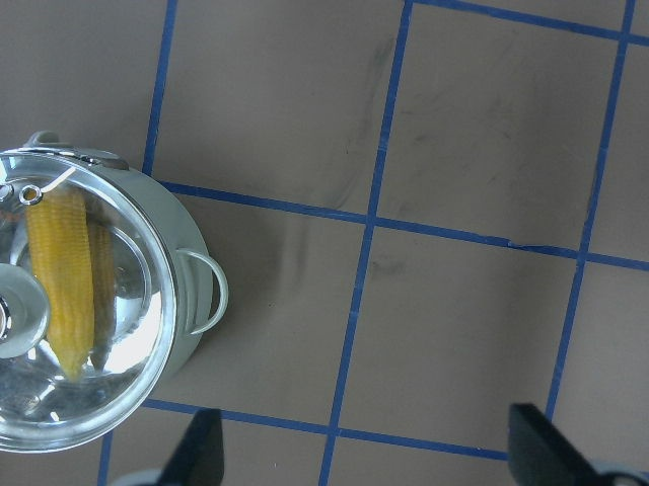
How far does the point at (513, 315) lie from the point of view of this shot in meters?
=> 0.520 m
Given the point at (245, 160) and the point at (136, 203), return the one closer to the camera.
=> the point at (136, 203)
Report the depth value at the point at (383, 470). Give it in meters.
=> 0.530 m
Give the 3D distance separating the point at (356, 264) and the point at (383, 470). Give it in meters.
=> 0.237 m
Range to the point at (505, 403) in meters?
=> 0.527 m
